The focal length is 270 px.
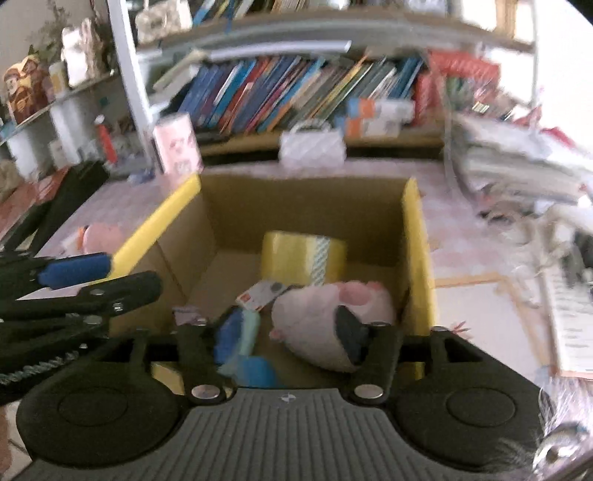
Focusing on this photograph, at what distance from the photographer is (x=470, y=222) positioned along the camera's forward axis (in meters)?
0.36

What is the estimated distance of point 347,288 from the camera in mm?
189

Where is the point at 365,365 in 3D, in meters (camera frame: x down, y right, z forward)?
(0.033, 0.022, 0.069)

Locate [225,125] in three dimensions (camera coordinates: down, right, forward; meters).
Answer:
(-0.299, -0.149, 0.631)

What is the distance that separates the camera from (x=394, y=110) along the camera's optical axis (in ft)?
1.70

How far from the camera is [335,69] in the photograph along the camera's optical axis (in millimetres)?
526

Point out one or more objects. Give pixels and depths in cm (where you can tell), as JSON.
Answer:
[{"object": "small white card box", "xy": [261, 294], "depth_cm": 29.2}, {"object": "blue cloth", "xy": [256, 370]}, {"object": "white quilted purse", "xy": [313, 146], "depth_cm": 51.2}, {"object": "pink cylinder", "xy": [178, 144], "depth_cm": 40.0}, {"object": "pink toy", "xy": [102, 235], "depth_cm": 38.5}, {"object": "pink plush pig", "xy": [326, 315], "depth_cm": 19.5}]

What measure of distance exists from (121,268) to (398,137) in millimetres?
584

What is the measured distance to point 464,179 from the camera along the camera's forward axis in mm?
400

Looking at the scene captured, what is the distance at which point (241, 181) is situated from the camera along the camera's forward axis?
294mm

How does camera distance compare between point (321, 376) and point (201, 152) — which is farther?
point (201, 152)

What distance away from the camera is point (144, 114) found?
1.783 ft

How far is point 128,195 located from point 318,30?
0.61 metres

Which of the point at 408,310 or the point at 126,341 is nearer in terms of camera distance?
the point at 126,341

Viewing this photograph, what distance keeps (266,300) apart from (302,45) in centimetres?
53.3

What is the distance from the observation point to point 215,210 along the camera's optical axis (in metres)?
0.33

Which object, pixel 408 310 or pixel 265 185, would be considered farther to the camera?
pixel 265 185

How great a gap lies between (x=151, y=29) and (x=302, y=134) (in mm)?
428
